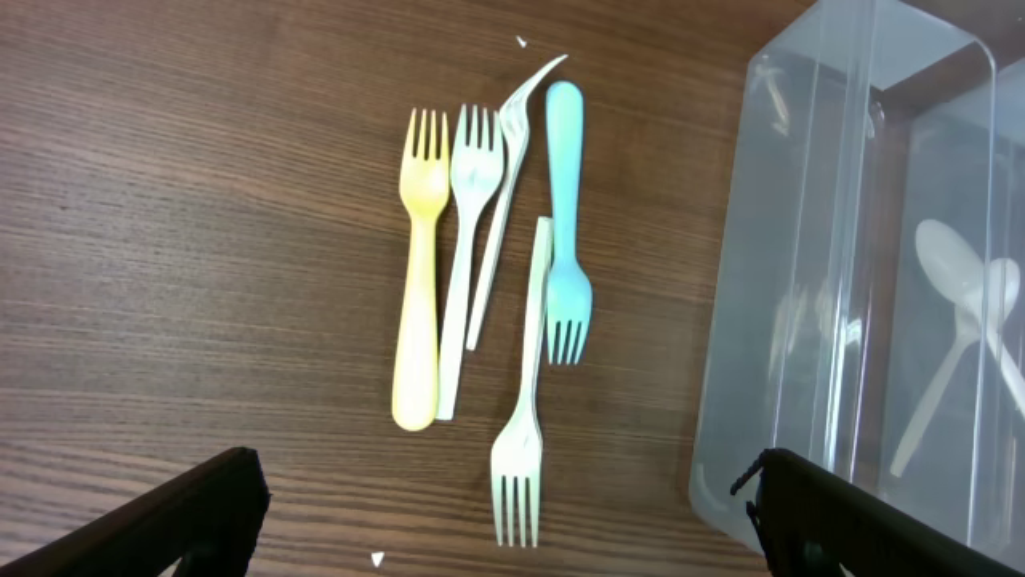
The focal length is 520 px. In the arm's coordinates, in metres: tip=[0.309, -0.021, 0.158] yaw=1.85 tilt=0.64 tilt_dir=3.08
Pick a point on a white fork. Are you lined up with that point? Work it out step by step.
White fork: pixel (518, 443)
Spot straight below the gripper: (428, 402)
Gap right in the picture ≈ 0.045 m
Gap up in the picture ≈ -0.020 m
Picture right, in the arm's axes = (cos(yaw), sin(yaw)) = (cos(1.85), sin(1.85)) = (-0.276, 0.961)
Picture up, in the arm's axes = (-sin(yaw), cos(yaw)) = (-0.961, -0.276)
Move = gap right × picture right + gap up × picture up = 0.045 × (-0.276, 0.961) + (-0.020) × (-0.961, -0.276) = (0.007, 0.049) m
Target = tip + move = (0.309, -0.021) + (0.007, 0.049) = (0.316, 0.028) m
Length of the move = √(0.007² + 0.049²) = 0.049 m
Lined up (within 0.02 m)? 0.049 ≥ 0.02, so no
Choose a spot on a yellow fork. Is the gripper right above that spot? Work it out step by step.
Yellow fork: pixel (425, 161)
Spot straight below the gripper: (428, 402)
Gap right in the picture ≈ -0.006 m
Gap up in the picture ≈ 0.123 m
Picture right, in the arm's axes = (cos(yaw), sin(yaw)) = (cos(1.85), sin(1.85)) = (-0.276, 0.961)
Picture up, in the arm's axes = (-sin(yaw), cos(yaw)) = (-0.961, -0.276)
Move = gap right × picture right + gap up × picture up = -0.006 × (-0.276, 0.961) + 0.123 × (-0.961, -0.276) = (-0.117, -0.040) m
Target = tip + move = (0.309, -0.021) + (-0.117, -0.040) = (0.192, -0.061) m
Length of the move = √((-0.117)² + (-0.040)²) = 0.124 m
Lined up (within 0.02 m)? 0.124 ≥ 0.02, so no
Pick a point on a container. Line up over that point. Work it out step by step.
Container: pixel (881, 138)
Spot straight below the gripper: (428, 402)
Gap right in the picture ≈ 0.306 m
Gap up in the picture ≈ 0.175 m
Picture right, in the arm's axes = (cos(yaw), sin(yaw)) = (cos(1.85), sin(1.85)) = (-0.276, 0.961)
Picture up, in the arm's axes = (-sin(yaw), cos(yaw)) = (-0.961, -0.276)
Move = gap right × picture right + gap up × picture up = 0.306 × (-0.276, 0.961) + 0.175 × (-0.961, -0.276) = (-0.253, 0.246) m
Target = tip + move = (0.309, -0.021) + (-0.253, 0.246) = (0.056, 0.225) m
Length of the move = √((-0.253)² + 0.246²) = 0.353 m
Lined up before moving (within 0.02 m)? 0.353 ≥ 0.02, so no
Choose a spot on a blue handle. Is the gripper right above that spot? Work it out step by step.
Blue handle: pixel (564, 111)
Spot straight below the gripper: (428, 402)
Gap right in the picture ≈ 0.070 m
Gap up in the picture ≈ 0.159 m
Picture right, in the arm's axes = (cos(yaw), sin(yaw)) = (cos(1.85), sin(1.85)) = (-0.276, 0.961)
Picture up, in the arm's axes = (-sin(yaw), cos(yaw)) = (-0.961, -0.276)
Move = gap right × picture right + gap up × picture up = 0.070 × (-0.276, 0.961) + 0.159 × (-0.961, -0.276) = (-0.172, 0.023) m
Target = tip + move = (0.309, -0.021) + (-0.172, 0.023) = (0.137, 0.002) m
Length of the move = √((-0.172)² + 0.023²) = 0.174 m
Lined up (within 0.02 m)? 0.174 ≥ 0.02, so no
